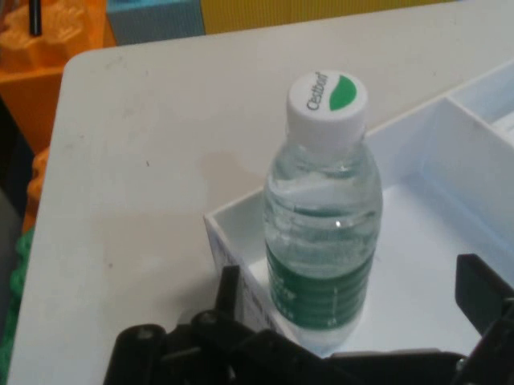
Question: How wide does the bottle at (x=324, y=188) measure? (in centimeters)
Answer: 5.8 centimeters

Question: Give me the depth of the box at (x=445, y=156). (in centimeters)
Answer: 37.7 centimeters

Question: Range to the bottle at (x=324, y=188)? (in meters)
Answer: 0.221 meters

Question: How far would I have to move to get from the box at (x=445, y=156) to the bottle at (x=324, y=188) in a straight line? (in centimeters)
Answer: 19.5 centimeters

